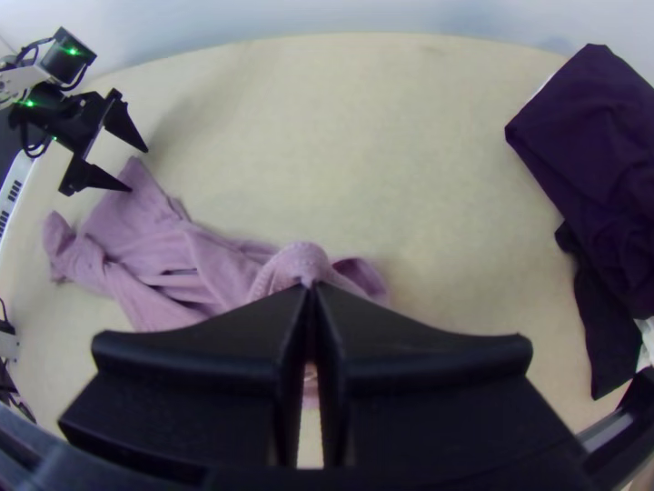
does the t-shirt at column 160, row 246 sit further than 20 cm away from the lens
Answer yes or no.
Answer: yes
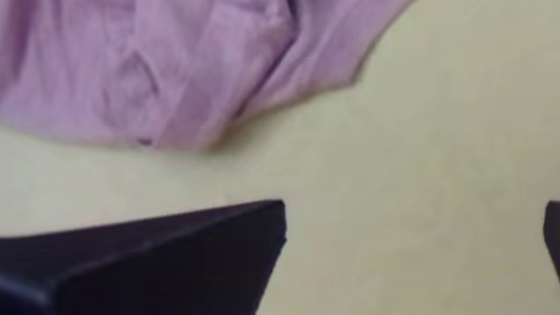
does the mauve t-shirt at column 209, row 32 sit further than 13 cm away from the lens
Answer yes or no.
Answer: yes
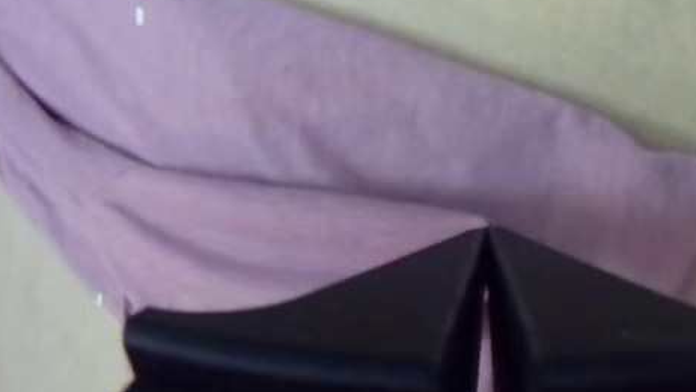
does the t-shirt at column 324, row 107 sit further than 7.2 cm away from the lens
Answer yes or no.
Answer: yes
